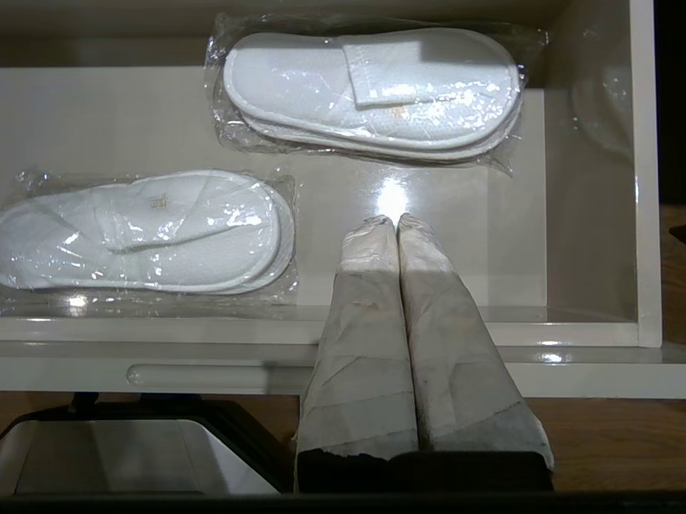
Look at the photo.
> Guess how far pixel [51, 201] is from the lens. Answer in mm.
419
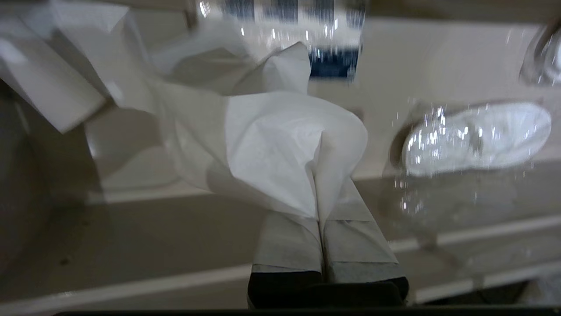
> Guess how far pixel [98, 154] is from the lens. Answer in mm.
355
